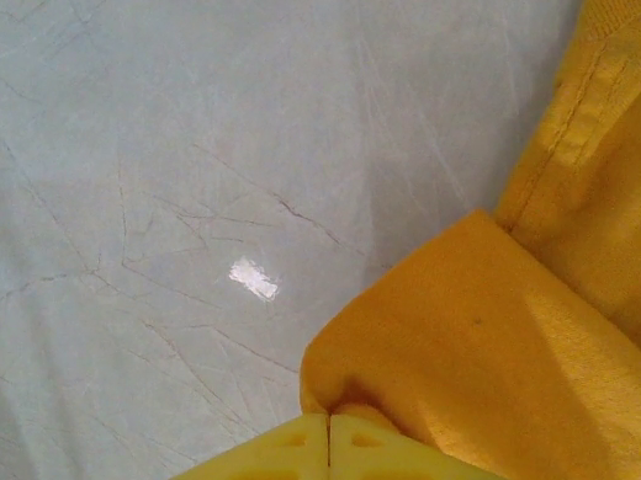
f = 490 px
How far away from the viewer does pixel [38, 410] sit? Roughly 0.202m from the viewpoint.
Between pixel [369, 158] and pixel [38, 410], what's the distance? About 0.176m, straight-line.
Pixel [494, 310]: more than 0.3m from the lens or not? No
